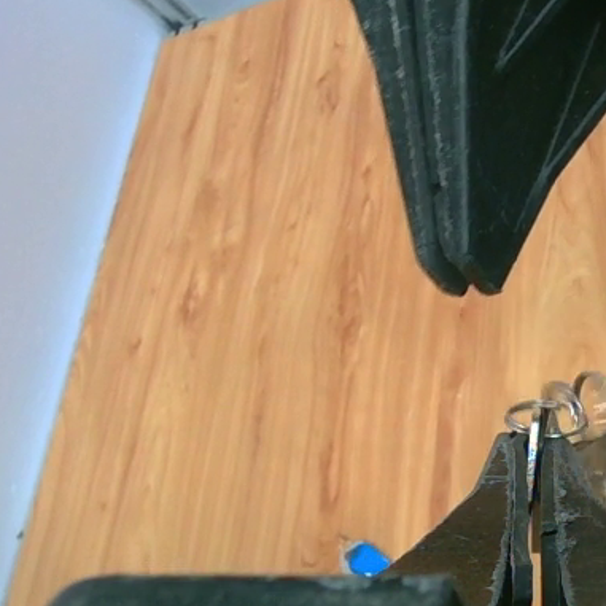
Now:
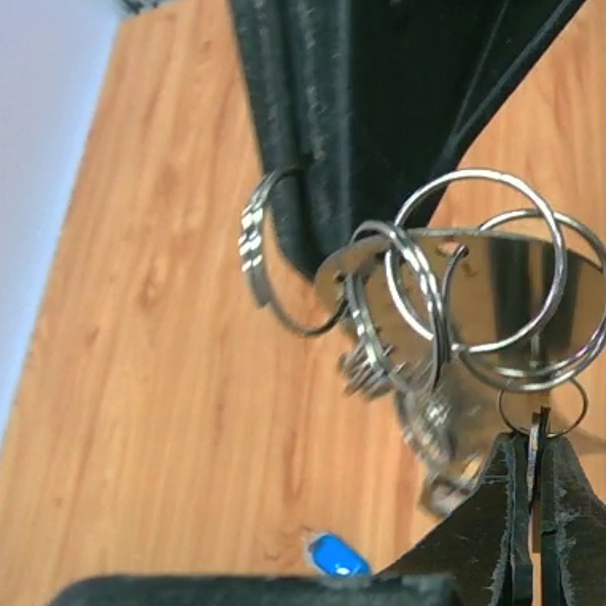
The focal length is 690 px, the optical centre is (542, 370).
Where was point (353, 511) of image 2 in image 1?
[389, 521]
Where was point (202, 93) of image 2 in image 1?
[241, 111]
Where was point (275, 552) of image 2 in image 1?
[313, 560]
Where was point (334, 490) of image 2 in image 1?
[370, 501]
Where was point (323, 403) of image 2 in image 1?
[359, 416]
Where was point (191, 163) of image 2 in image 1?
[230, 179]
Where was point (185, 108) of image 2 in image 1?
[224, 126]
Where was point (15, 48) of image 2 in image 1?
[63, 68]
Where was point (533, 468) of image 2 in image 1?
on the gripper
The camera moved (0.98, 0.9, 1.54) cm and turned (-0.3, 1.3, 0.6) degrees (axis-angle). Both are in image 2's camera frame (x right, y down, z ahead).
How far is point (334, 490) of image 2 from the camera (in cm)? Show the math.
Match in image 1: (370, 501)
Lens distortion: small
Without the rotation = (370, 501) rotated by (0.3, -1.3, -0.6) degrees = (355, 500)
Shift in x = 355 − 334 = 21 px
Pixels from centre = 355 − 542 = -187 px
Depth = (focal length × move right − pixels from centre × move ahead) ÷ shift = (690 × 0.98 − (-187) × 1.54) ÷ 21 = (676.2 − (-287.98)) ÷ 21 = 964.18 ÷ 21 = 45.9 cm
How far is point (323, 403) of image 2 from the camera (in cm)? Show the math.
Match in image 1: (359, 416)
Lens distortion: small
Without the rotation = (359, 416) rotated by (0.3, -1.3, -0.6) degrees = (343, 415)
Shift in x = 343 − 323 = 20 px
Pixels from centre = 343 − 542 = -199 px
Depth = (focal length × move right − pixels from centre × move ahead) ÷ shift = (690 × 0.98 − (-199) × 1.54) ÷ 20 = (676.2 − (-306.46)) ÷ 20 = 982.66 ÷ 20 = 49.1 cm
